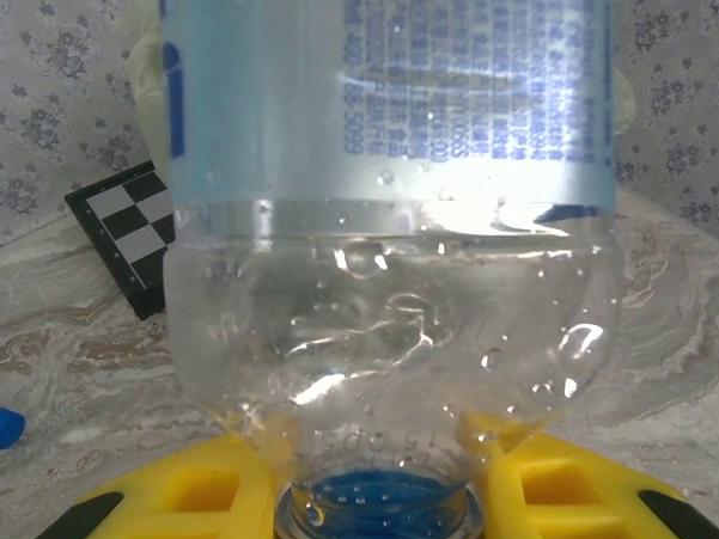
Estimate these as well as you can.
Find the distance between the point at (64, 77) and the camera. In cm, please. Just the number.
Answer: 50.5
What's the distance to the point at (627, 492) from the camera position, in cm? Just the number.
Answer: 6.0
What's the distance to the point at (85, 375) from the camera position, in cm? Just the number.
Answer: 45.0
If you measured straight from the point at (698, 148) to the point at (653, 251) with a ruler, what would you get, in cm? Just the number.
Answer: 16.8
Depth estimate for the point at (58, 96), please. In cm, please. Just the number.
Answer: 51.3
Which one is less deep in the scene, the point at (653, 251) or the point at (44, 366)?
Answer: point at (44, 366)
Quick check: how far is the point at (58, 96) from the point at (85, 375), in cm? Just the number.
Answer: 30.5
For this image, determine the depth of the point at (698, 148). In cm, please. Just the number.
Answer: 60.4
